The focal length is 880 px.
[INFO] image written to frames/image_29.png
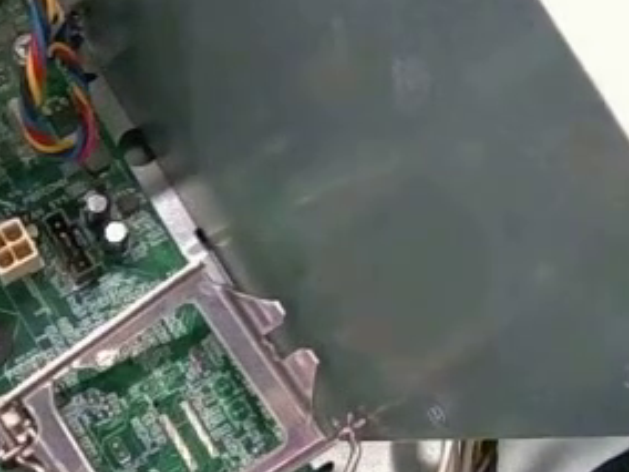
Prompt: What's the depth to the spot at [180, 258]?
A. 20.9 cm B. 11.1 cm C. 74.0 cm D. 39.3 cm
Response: A

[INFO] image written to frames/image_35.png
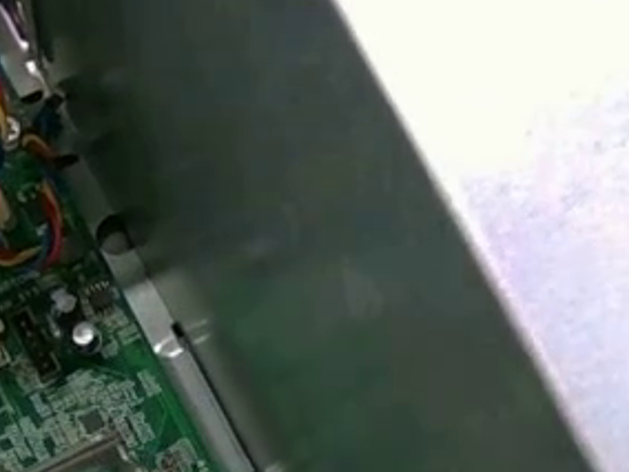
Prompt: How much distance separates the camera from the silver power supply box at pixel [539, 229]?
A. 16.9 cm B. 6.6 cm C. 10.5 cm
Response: B

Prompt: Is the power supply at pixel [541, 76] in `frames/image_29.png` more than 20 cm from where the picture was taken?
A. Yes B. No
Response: B

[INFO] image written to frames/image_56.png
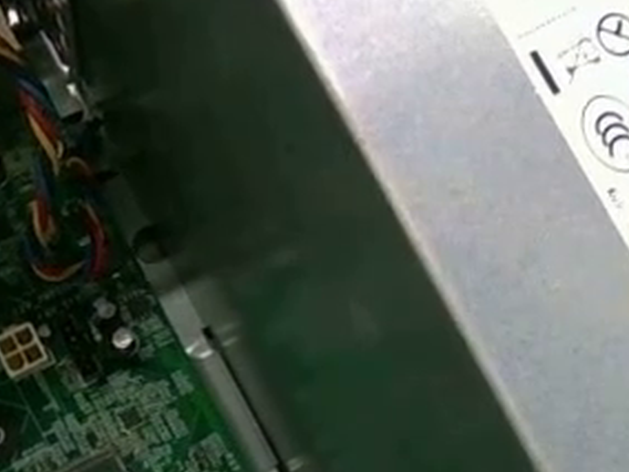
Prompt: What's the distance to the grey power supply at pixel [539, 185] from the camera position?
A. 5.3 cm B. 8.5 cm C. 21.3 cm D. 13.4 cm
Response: B

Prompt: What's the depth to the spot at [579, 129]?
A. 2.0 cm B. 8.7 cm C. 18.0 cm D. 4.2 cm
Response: B

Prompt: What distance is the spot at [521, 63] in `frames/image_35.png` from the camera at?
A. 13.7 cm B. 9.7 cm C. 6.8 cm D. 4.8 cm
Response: C

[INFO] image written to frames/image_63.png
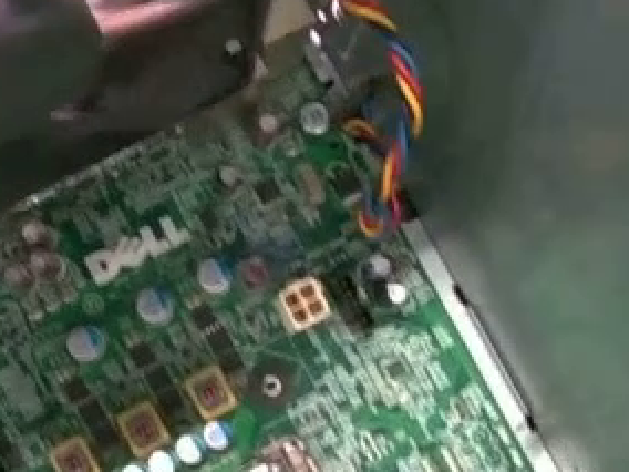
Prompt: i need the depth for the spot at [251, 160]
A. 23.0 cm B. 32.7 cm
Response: A

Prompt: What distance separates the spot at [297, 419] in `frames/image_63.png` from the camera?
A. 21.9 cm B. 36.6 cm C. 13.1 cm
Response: A

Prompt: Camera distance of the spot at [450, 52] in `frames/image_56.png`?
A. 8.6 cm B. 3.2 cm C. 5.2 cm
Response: A

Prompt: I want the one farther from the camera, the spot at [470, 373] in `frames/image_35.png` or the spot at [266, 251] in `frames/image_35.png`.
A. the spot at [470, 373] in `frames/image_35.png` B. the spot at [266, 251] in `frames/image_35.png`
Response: B

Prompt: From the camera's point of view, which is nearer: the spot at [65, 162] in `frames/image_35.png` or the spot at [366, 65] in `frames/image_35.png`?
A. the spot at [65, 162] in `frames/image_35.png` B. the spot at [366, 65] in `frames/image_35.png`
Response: B

